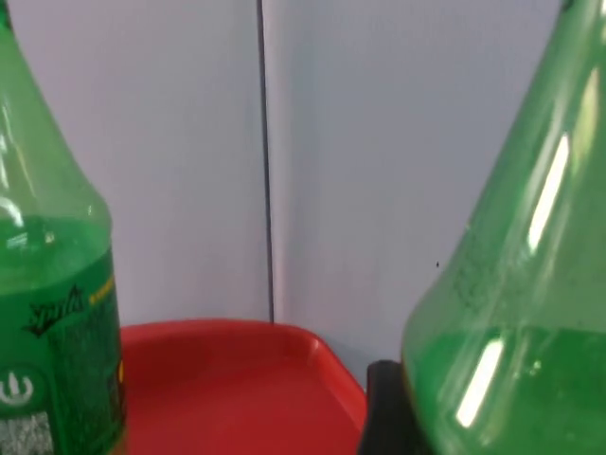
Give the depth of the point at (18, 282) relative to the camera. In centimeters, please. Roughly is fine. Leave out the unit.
14
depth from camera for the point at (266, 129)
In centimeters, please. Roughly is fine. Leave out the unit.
35
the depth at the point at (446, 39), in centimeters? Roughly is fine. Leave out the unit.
30
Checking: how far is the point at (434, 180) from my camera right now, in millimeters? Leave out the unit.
331
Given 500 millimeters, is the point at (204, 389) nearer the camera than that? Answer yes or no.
yes
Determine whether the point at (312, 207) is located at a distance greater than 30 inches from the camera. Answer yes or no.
no
